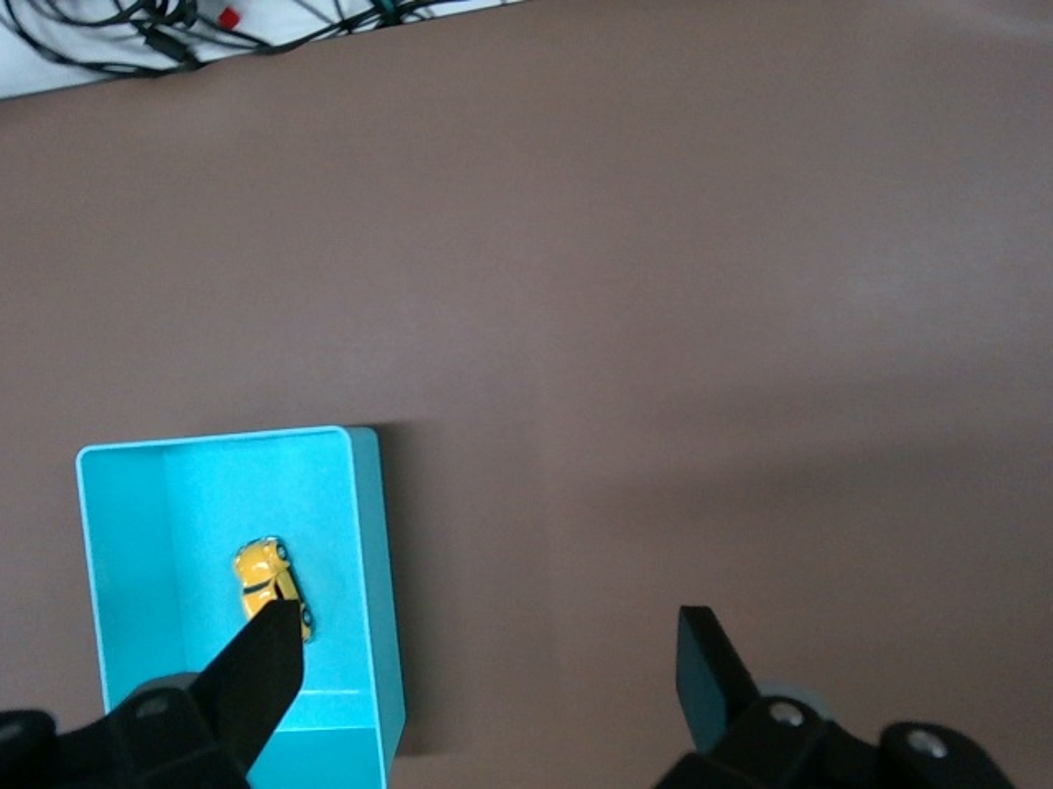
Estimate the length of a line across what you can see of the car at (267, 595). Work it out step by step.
True size: about 5.3 cm
Endpoints: (244, 604), (296, 585)
Size in pixels = sqrt((296 - 244)^2 + (604 - 585)^2) = 55 px
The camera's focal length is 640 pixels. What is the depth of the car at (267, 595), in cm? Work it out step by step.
Depth = focal length * true size / size in pixels = 640 * 5.3 / 55 = 61.7 cm
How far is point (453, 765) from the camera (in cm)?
62.8
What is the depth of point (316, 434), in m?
0.630
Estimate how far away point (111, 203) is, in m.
0.635
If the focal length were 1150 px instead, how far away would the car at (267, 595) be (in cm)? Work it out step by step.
Depth = focal length * true size / size in pixels = 1150 * 5.3 / 55 = 110.8 cm
